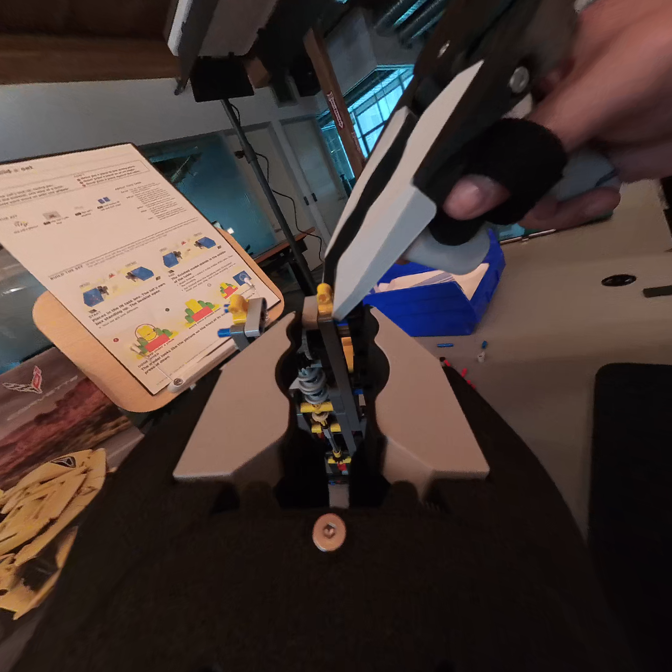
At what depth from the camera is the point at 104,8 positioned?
8.943 feet

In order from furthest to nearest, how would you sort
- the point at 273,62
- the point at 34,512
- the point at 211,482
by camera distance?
the point at 273,62 > the point at 34,512 > the point at 211,482

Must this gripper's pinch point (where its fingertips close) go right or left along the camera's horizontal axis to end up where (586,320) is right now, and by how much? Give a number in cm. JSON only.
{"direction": "right", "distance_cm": 32.6}

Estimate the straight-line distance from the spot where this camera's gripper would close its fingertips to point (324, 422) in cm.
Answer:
8.3

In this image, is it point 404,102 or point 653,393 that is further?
point 653,393

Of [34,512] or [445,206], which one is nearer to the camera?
[445,206]

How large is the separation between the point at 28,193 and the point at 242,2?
20.64 inches

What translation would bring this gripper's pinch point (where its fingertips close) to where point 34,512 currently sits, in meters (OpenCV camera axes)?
(-0.337, 0.212, 0.162)

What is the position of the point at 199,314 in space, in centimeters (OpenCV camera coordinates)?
(-24.4, -3.8, 50.3)

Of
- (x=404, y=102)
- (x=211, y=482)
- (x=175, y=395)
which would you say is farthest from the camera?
(x=175, y=395)

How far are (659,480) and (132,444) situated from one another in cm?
54.2

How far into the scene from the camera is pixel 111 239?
1.574 feet

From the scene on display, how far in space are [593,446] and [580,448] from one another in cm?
1.5

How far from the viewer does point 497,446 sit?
0.069m

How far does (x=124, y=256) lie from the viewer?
0.478m

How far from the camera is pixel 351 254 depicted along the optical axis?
0.123 meters

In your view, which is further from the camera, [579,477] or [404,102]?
[579,477]

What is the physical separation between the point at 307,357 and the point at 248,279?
18.32 inches

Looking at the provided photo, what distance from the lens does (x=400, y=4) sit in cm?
407.5

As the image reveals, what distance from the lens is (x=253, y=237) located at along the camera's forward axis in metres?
4.523

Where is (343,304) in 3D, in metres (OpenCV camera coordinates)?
(0.003, -0.014, 0.130)

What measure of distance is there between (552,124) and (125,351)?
53.1 centimetres

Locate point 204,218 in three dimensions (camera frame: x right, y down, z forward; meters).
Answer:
(-0.267, -0.238, 0.572)

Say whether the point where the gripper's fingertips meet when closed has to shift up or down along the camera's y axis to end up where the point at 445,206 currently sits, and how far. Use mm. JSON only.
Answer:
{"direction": "up", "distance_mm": 36}

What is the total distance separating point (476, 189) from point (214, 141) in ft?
16.848

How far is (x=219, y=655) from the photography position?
0.038 m

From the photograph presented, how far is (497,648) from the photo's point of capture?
3.8 centimetres
